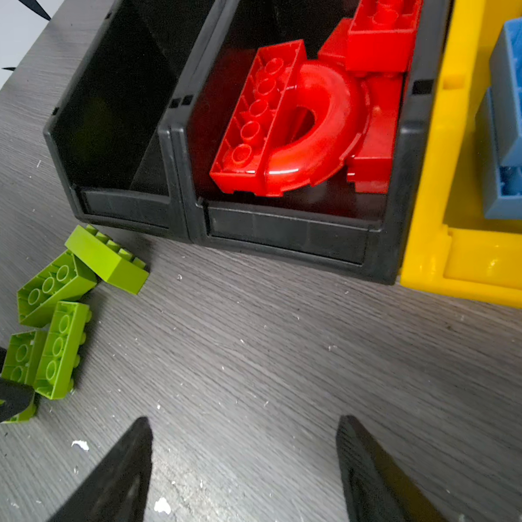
Operator: If one sentence says the yellow container at (515,263) is not left of centre and another says the yellow container at (515,263) is not right of centre, which sentence is wrong, the first or the second? Answer in JSON.
Robot: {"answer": "the second"}
Operator: If this image were projected onto a see-through screen, is the yellow container at (515,263) on the left or right for viewers behind the screen? Answer in JSON.
Robot: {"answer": "left"}
